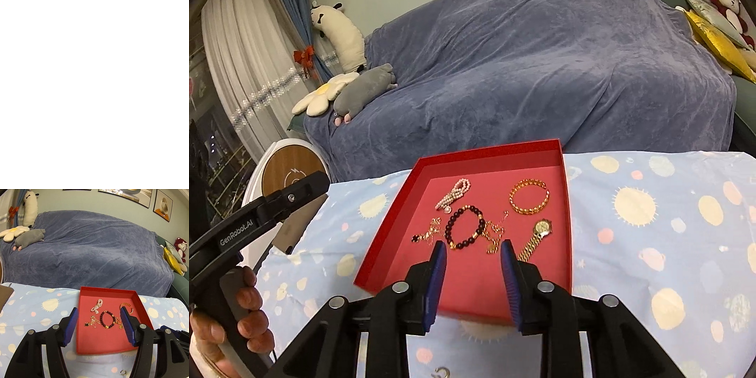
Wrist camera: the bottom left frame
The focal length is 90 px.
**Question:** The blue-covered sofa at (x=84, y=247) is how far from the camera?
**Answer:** ~0.906 m

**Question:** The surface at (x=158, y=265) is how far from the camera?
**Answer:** ~0.930 m

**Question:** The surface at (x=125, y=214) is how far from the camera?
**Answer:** ~1.109 m

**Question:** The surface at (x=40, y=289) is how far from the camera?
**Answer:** ~0.350 m

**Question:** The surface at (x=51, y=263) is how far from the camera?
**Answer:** ~0.722 m

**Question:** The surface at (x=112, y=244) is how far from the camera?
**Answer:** ~1.035 m

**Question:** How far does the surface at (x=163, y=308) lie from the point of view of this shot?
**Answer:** ~0.374 m

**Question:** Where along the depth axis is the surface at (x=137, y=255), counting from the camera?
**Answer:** ~0.988 m

